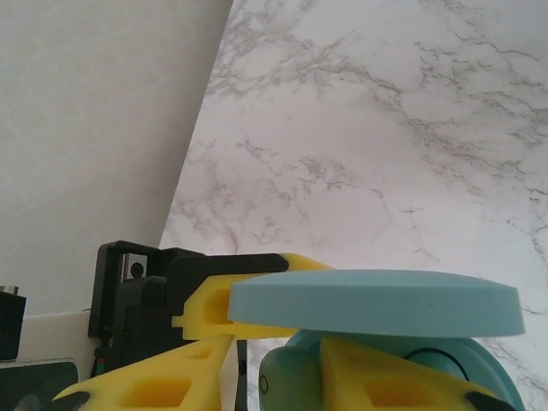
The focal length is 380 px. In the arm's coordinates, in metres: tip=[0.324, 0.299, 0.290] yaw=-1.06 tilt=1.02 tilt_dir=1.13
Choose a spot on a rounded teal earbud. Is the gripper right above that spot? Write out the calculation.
Rounded teal earbud: pixel (287, 391)
Spot straight below the gripper: (282, 347)
Error right in the picture ≈ 0.004 m
Error up in the picture ≈ -0.009 m
Picture right, in the arm's axes = (cos(yaw), sin(yaw)) = (cos(-1.06), sin(-1.06)) = (0.489, -0.872)
Picture up, in the arm's axes = (-sin(yaw), cos(yaw)) = (0.872, 0.489)
Move = error right × picture right + error up × picture up = 0.004 × (0.489, -0.872) + (-0.009) × (0.872, 0.489) = (-0.006, -0.008) m
Goal = tip + move = (0.324, 0.299) + (-0.006, -0.008) = (0.318, 0.291) m
Distance to move = √((-0.006)² + (-0.008)²) = 0.010 m
Lined up (within 0.02 m)? 0.010 < 0.02, so yes
